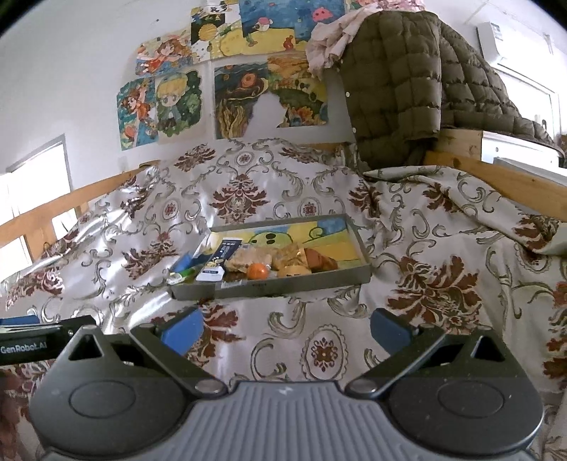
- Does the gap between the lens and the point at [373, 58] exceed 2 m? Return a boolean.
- False
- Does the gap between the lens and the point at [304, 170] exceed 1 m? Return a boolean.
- False
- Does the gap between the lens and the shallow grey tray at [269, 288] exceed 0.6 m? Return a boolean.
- False
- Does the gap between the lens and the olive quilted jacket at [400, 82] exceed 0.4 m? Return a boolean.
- True
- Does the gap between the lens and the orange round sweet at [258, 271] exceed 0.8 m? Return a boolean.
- False
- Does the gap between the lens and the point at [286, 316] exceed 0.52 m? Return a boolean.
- False
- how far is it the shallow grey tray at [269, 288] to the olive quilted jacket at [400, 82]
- 0.683 m
